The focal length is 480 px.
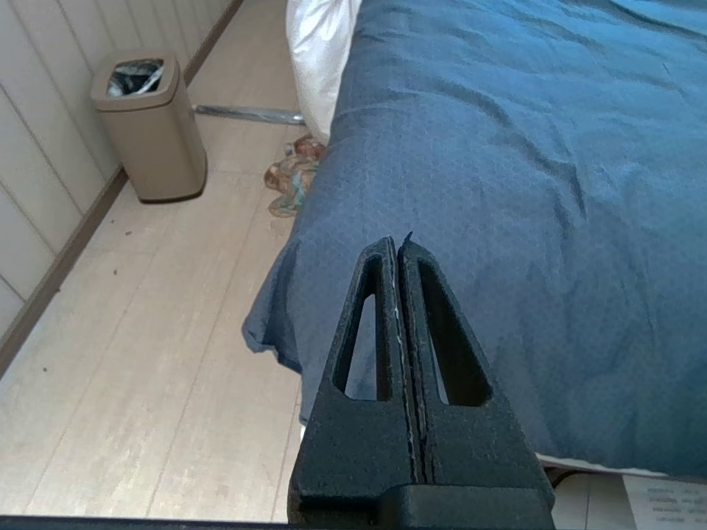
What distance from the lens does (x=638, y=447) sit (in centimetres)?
44.0

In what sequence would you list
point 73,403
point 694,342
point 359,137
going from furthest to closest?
point 73,403 → point 359,137 → point 694,342

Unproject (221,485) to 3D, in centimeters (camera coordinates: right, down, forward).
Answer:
(-24.0, 40.2, 85.6)

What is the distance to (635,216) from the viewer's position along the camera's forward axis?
36.3 centimetres

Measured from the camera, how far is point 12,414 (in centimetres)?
94.8

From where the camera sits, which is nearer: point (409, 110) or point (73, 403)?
point (409, 110)

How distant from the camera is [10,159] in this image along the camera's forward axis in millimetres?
986

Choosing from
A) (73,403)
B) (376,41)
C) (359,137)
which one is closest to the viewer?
(359,137)

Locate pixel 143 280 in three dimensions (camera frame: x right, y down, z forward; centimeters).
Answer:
(-49.9, 3.6, 112.9)

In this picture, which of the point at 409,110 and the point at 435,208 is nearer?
the point at 435,208

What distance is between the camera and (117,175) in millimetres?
1314

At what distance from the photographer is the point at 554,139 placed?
0.411 m

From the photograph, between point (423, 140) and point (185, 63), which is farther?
point (185, 63)

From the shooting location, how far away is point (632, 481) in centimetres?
56.0

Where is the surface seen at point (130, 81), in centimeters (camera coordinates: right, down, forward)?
(-54.8, -45.3, 117.3)

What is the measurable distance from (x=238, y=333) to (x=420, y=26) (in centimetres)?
73.1

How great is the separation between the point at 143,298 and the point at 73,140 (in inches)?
17.02

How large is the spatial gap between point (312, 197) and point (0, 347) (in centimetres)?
94.7

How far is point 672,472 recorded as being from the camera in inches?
18.61

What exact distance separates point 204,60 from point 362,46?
1.393 metres

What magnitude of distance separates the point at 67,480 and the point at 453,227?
0.895 m

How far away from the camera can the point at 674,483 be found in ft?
1.826

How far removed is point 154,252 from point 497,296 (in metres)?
1.008
